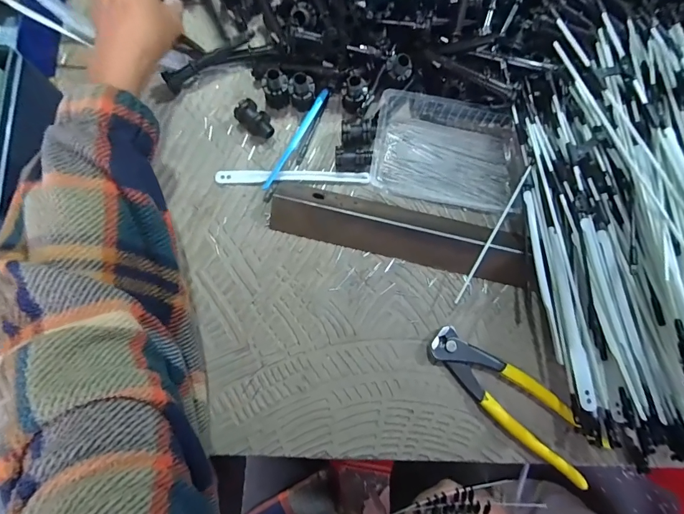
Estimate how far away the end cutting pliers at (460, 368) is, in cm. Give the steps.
Edge pixels: (428, 354), (587, 482)
Physical span across the view ≈ 17.0 cm
Span in the image = √((587 - 428)² + (482 - 354)²) = 204 px
Focal length ≈ 390 px
Depth = focal length · physical span / span in the image = 390 · 17.0 / 204 = 32.5 cm
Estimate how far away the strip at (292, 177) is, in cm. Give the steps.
Edge pixels: (213, 177), (370, 177)
Physical span across the view ≈ 14.6 cm
Span in the image = 370 - 213 = 157 px
Depth = focal length · physical span / span in the image = 390 · 14.6 / 157 = 36.3 cm
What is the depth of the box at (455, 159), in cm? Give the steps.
Edge pixels: (375, 138), (523, 166)
Physical span across the view ≈ 14.1 cm
Span in the image = √((523 - 375)² + (166 - 138)²) = 151 px
Depth = focal length · physical span / span in the image = 390 · 14.1 / 151 = 36.4 cm
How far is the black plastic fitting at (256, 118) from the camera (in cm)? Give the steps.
Edge pixels: (237, 103), (272, 136)
Physical span across the view ≈ 4.4 cm
Span in the image = √((272 - 237)² + (136 - 103)²) = 48 px
Depth = focal length · physical span / span in the image = 390 · 4.4 / 48 = 35.8 cm
